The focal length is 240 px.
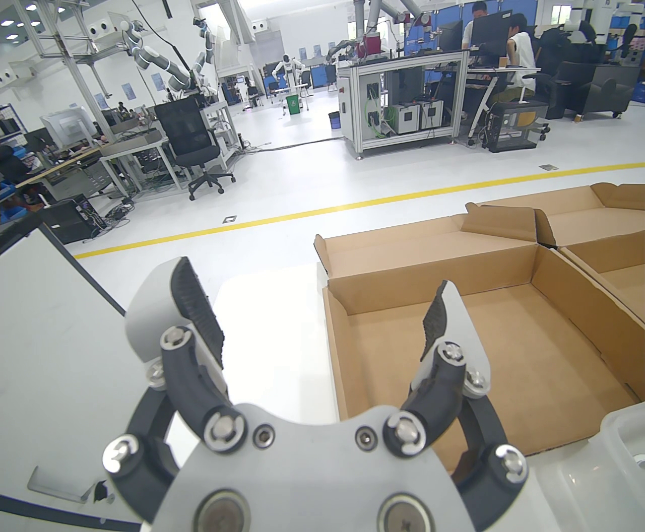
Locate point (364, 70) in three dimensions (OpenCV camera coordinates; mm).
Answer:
(523, -2026, 2366)

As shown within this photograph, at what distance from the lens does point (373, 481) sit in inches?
2.02

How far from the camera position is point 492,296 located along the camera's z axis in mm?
349

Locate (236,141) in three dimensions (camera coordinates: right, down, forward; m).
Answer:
(-1.281, -2.118, 3.945)

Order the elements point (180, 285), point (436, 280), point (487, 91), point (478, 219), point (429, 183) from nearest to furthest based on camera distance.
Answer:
point (180, 285)
point (436, 280)
point (478, 219)
point (429, 183)
point (487, 91)

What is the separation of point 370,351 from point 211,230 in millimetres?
2173

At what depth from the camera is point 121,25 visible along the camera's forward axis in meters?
2.398

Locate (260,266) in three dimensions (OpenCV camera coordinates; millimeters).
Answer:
(-365, -21, 1688)

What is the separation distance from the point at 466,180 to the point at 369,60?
1678 millimetres

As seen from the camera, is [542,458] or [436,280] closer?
[542,458]

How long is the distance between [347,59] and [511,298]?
4049mm

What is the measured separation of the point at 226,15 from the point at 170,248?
5.482m

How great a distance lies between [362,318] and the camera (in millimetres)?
363

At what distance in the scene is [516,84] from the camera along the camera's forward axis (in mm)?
2344

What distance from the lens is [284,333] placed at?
0.382m

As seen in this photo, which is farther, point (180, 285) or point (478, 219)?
point (478, 219)

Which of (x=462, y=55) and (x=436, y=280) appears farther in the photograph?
(x=462, y=55)

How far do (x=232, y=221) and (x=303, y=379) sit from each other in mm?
2163

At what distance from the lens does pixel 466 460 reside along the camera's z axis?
0.069 m

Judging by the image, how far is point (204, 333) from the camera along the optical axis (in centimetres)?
9.5

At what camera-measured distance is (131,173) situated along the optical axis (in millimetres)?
3266

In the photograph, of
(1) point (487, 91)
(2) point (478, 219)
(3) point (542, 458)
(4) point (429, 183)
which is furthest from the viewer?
(1) point (487, 91)

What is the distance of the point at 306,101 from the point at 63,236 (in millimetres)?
5492
